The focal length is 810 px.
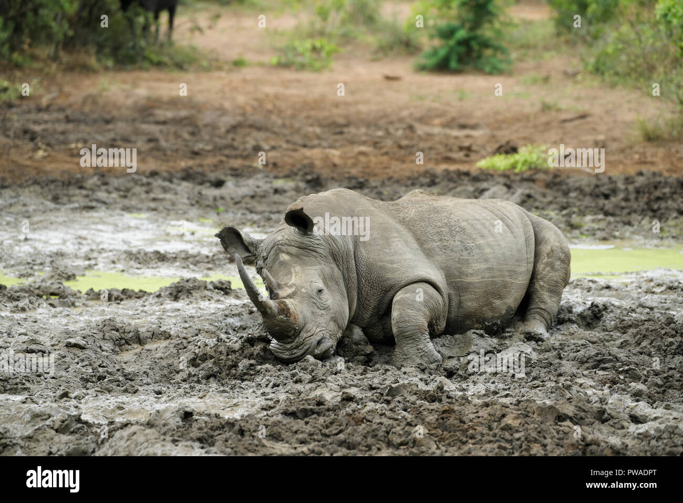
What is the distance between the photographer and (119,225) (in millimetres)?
10625

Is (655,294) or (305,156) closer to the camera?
(655,294)

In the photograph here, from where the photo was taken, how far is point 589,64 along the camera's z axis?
2034cm

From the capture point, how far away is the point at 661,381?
5.17 meters

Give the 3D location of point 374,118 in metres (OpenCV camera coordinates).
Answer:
(0.72, -2.94, 17.92)

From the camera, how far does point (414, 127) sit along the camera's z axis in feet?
56.2

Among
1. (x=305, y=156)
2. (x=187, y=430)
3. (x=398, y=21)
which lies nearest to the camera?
(x=187, y=430)

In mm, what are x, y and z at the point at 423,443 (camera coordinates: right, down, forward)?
(430, 1001, 4250)

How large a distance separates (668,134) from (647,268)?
732 centimetres

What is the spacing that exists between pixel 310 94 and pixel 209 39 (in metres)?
7.36

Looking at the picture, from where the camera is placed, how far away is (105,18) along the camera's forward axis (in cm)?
2022

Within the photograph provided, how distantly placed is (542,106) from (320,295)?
13.7m

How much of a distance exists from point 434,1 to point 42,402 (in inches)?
753

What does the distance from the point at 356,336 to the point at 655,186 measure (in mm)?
7876

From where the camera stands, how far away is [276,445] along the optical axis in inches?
167

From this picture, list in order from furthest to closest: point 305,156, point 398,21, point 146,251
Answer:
point 398,21
point 305,156
point 146,251

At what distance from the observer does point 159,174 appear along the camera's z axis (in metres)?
13.3

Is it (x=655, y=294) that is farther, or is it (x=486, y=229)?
(x=655, y=294)

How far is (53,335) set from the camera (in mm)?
6246

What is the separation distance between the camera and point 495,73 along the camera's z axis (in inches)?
858

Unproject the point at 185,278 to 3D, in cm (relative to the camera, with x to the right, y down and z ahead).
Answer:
(-158, 27, 823)

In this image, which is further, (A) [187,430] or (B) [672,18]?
(B) [672,18]

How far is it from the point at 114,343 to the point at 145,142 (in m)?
9.81
